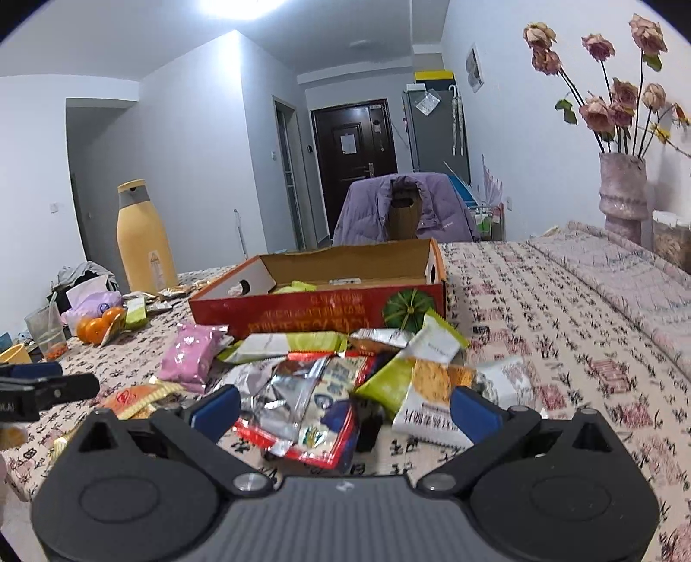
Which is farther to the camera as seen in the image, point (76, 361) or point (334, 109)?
point (334, 109)

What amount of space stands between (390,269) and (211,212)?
9.321 feet

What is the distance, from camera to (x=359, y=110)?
4.148 meters

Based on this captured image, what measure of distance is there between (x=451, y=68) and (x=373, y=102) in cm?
187.8

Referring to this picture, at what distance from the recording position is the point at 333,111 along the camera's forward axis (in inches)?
165.48

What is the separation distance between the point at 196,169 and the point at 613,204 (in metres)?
3.235

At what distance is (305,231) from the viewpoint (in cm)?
408.8

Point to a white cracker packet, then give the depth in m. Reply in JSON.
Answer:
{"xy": [432, 402], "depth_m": 0.228}

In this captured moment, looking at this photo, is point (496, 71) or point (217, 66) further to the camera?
point (217, 66)

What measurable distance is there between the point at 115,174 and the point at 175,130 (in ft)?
3.419

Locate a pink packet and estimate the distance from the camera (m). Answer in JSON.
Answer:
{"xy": [190, 355], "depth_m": 0.332}

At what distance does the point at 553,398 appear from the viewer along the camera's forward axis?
0.747 ft

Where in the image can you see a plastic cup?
(45, 333)

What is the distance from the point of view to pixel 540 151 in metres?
1.134

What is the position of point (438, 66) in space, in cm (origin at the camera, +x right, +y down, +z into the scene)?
(106.2, -283.6, 280.4)

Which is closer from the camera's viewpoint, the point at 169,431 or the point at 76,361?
the point at 169,431

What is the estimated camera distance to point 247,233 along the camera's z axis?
9.533 ft

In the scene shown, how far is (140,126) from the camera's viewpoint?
255.1 centimetres

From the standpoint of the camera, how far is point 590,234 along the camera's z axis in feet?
2.008

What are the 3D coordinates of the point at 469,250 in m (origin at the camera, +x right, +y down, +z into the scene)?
(0.278, -0.139, 0.684)
